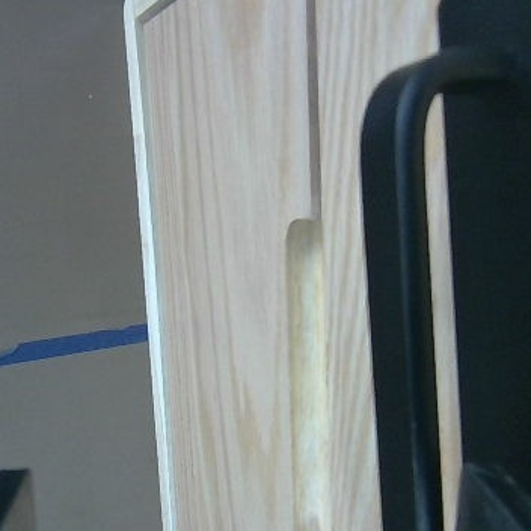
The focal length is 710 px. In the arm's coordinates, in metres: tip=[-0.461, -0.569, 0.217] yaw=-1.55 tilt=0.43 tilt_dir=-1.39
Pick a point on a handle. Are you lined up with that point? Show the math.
Handle: pixel (400, 338)
Where the gripper would land: (50, 344)
Gap right in the picture ~ 0.024 m
Gap up in the picture ~ 0.036 m
Picture right, in the arm's axes = (cos(yaw), sin(yaw)) = (cos(-1.55), sin(-1.55)) = (0.021, -1.000)
Picture up, in the arm's axes = (-sin(yaw), cos(yaw)) = (1.000, 0.021)
Move = gap right * picture right + gap up * picture up = 0.024 * (0.021, -1.000) + 0.036 * (1.000, 0.021) = (0.037, -0.023) m
Goal = tip + move = (-0.461, -0.569) + (0.037, -0.023) = (-0.424, -0.592) m
Length of the move = sqrt(0.037**2 + (-0.023)**2) = 0.044 m
Lined up (within 0.02 m)? 0.044 >= 0.02, so no
